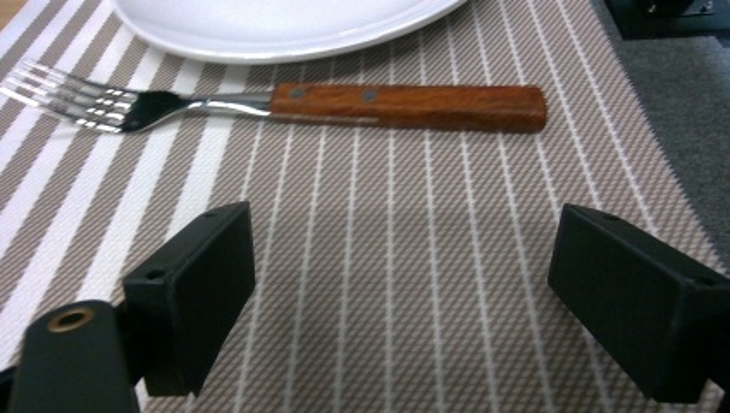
Depth estimate for the spot at pixel (224, 116), please.
A: 0.151 m
B: 0.033 m
C: 0.071 m
Answer:
A
What depth would a depth sensor at the camera report for the striped placemat near (414, 258)?
A: 0.202 m
B: 0.111 m
C: 0.671 m
D: 0.368 m
Answer:
B
Between the fork near (274, 100) and the white plate near (274, 21), how much farther out is the latter?
A: 0.036 m
B: 0.099 m
C: 0.165 m
D: 0.059 m
Answer:
A
